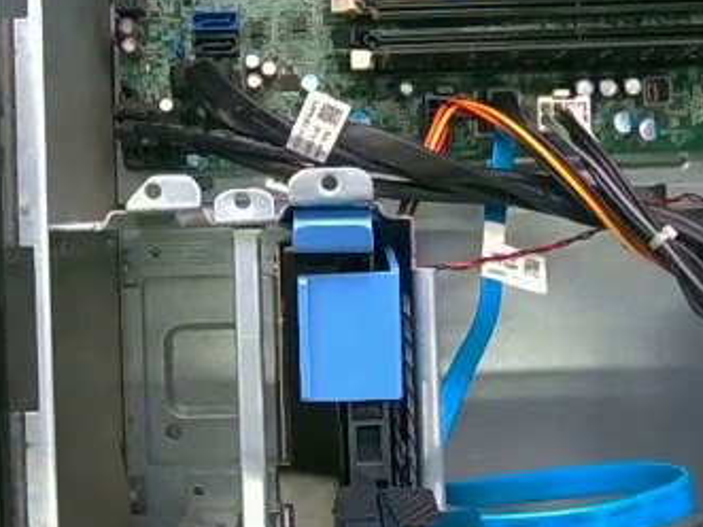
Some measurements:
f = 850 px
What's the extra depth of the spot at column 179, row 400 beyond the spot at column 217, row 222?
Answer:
15.7 cm.
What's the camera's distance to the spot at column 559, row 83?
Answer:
30.3 cm.
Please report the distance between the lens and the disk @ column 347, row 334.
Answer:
17.4 cm.
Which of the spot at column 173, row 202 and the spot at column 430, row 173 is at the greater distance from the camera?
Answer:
The spot at column 430, row 173.
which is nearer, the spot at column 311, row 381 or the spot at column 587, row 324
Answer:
The spot at column 311, row 381.
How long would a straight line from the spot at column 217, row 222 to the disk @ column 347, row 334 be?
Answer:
3.5 cm.
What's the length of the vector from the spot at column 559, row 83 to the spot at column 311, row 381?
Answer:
17.7 cm.
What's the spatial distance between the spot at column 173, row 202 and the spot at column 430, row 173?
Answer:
10.1 cm.
